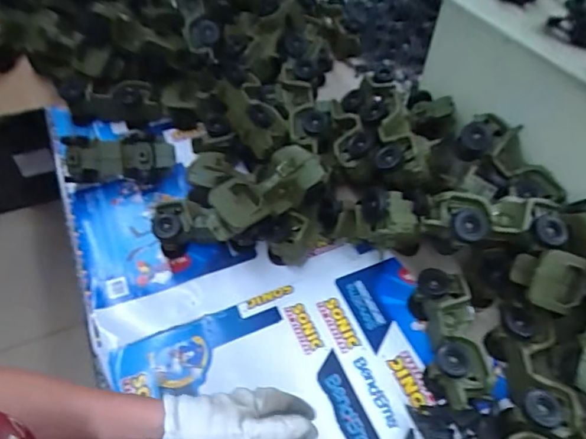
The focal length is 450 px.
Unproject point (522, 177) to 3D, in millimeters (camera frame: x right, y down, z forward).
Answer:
(340, -63, 664)

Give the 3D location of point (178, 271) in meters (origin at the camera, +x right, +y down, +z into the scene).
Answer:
(-0.182, 0.083, 0.714)

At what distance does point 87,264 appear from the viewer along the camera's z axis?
0.695 meters

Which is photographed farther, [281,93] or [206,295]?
[281,93]

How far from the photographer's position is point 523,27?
753 mm

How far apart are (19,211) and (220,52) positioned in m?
1.073

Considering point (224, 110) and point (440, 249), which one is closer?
point (440, 249)

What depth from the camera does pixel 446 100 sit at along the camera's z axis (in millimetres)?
762

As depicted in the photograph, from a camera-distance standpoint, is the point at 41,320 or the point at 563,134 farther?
the point at 41,320

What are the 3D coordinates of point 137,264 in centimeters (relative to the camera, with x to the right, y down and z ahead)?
(-24.5, 7.0, 70.5)

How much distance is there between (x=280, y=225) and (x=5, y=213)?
4.190 ft

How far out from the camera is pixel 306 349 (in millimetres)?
643

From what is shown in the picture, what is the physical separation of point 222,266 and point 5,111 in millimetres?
550

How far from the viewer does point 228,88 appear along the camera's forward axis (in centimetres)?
78.6

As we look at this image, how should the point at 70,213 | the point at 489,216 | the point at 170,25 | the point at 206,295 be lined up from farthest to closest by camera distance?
the point at 170,25 > the point at 70,213 > the point at 206,295 > the point at 489,216

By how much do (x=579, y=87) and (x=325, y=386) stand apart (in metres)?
0.540

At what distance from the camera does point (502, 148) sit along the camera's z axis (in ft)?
2.223

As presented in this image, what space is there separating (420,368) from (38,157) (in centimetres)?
135.3

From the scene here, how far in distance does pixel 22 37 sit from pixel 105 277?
56.4 centimetres

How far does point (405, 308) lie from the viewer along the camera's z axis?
2.264ft

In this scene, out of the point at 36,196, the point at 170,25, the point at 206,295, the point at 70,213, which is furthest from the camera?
the point at 36,196

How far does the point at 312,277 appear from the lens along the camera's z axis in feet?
2.337

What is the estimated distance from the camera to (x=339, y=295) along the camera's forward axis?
0.701 metres
